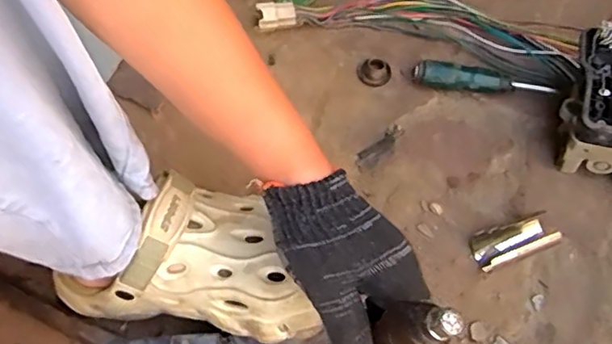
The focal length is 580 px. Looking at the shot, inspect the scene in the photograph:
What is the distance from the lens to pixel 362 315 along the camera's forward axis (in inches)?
13.10

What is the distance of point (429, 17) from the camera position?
66.1cm

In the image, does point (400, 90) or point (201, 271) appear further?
point (400, 90)

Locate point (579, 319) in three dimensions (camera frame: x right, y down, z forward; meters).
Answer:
(0.242, 0.130, 0.511)

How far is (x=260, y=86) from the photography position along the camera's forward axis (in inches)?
12.96

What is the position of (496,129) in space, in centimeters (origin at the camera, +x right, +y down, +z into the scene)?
(19.8, -4.4, 60.2)

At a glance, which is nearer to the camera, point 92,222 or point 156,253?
point 92,222

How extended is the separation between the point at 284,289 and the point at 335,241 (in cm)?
9.5

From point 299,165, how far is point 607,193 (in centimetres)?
37.6

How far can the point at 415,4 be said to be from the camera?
26.45 inches

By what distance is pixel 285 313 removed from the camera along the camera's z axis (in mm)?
403

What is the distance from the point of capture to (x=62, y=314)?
497 mm

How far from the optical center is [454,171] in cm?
57.7

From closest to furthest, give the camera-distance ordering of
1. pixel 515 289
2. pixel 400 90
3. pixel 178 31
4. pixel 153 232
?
1. pixel 178 31
2. pixel 153 232
3. pixel 515 289
4. pixel 400 90

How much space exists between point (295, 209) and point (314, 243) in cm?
2.2

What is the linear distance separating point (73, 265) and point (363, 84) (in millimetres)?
358

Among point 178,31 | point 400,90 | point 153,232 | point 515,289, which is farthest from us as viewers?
point 400,90

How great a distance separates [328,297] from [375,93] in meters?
0.338

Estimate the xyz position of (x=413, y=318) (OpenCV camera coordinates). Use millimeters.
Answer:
(53, 72, 285)

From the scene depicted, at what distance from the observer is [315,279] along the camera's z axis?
326mm

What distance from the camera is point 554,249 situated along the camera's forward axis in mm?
542

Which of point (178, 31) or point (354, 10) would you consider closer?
point (178, 31)

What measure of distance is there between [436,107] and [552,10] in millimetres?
201
